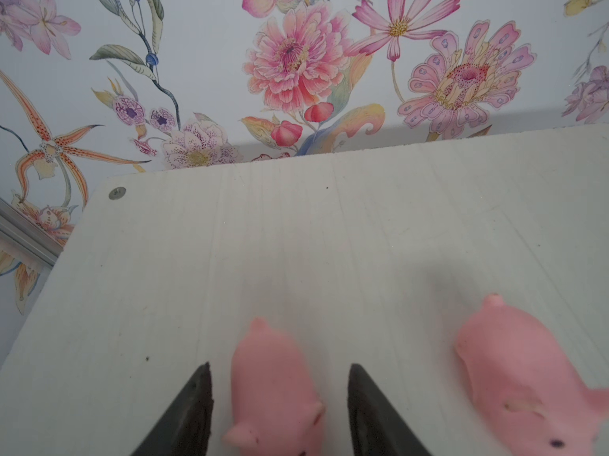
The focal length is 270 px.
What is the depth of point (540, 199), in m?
0.15
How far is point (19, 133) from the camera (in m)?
0.35
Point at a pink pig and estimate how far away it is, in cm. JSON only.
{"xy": [542, 412], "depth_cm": 7.6}
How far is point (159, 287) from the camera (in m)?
0.14
